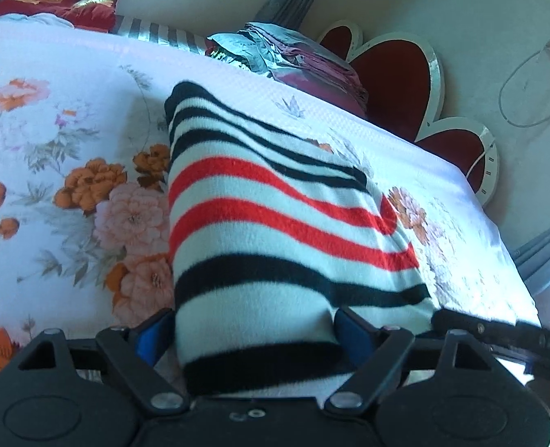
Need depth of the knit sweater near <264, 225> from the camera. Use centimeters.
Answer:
That's 15.0cm.
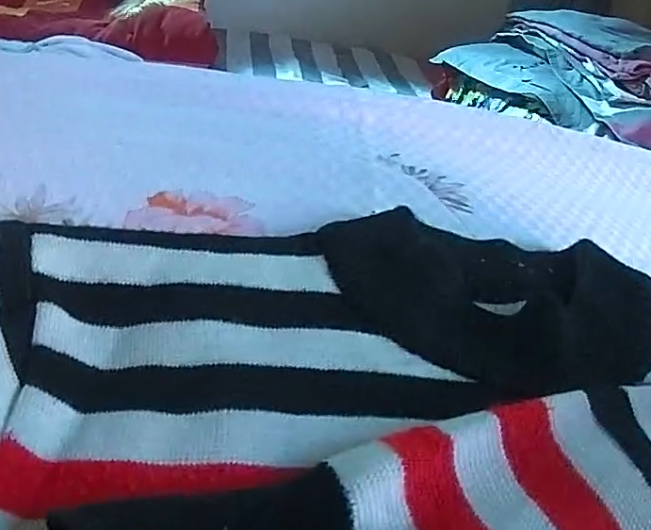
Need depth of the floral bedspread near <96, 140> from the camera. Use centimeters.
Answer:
That's 33.7cm.
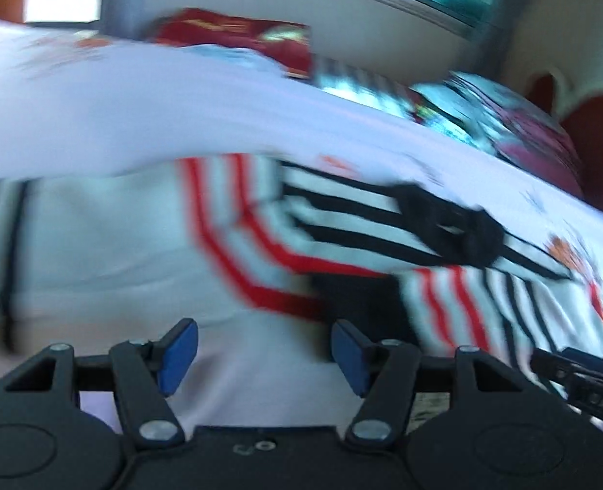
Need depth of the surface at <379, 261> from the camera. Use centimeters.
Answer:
That's 28.5cm.
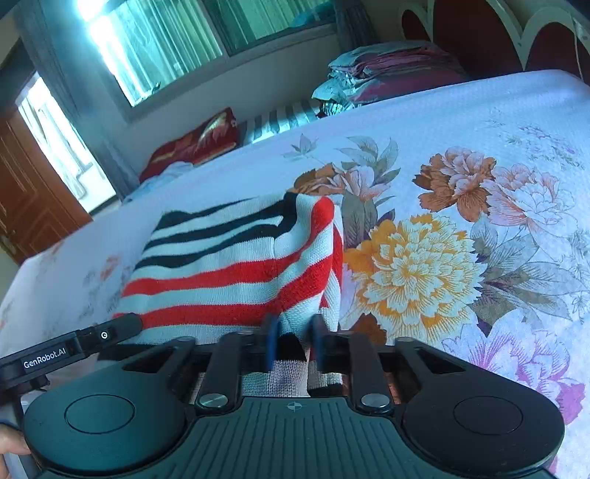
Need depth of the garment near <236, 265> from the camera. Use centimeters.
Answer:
That's 20.8cm.
